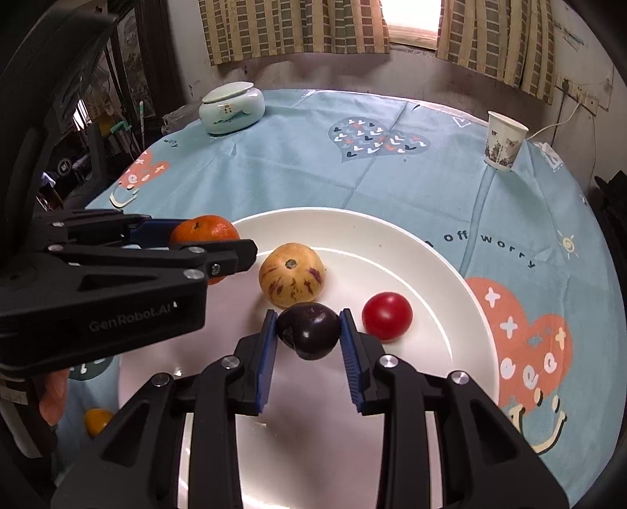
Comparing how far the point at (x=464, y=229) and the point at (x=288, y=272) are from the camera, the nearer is the point at (x=288, y=272).
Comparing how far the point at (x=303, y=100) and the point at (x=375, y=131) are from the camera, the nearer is the point at (x=375, y=131).
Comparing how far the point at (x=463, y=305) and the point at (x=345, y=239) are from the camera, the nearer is the point at (x=463, y=305).
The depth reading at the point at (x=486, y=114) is 0.65m.
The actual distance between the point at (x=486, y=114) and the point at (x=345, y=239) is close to 0.99m.
